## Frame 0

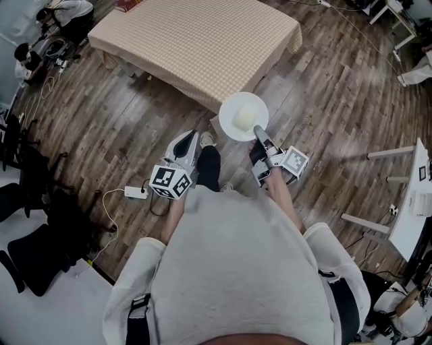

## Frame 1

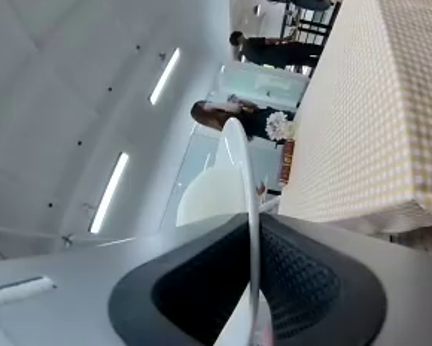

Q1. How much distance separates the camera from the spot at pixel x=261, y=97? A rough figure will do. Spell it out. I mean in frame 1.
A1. four hundred sixty-one centimetres

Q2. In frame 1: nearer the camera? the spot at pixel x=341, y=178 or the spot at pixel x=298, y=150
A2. the spot at pixel x=341, y=178

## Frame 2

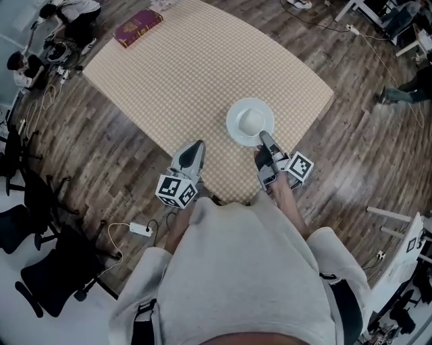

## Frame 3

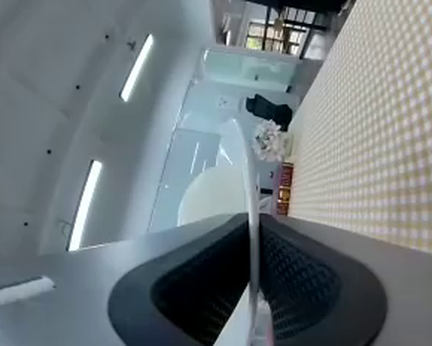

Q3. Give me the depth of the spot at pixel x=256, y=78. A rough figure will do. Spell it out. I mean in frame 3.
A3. four hundred thirteen centimetres

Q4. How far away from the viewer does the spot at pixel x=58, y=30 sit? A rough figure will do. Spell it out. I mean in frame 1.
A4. two hundred thirty centimetres

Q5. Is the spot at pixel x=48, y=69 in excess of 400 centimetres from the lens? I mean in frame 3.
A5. no

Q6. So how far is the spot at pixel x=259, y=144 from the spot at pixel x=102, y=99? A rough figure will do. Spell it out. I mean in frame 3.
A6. three hundred sixty-four centimetres

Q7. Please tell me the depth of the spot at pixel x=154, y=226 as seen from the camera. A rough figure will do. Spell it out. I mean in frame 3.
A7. three hundred ninety-three centimetres

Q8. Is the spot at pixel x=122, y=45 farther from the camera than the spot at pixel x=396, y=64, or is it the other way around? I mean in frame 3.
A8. the spot at pixel x=122, y=45

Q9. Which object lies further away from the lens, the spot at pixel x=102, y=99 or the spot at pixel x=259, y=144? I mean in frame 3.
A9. the spot at pixel x=102, y=99

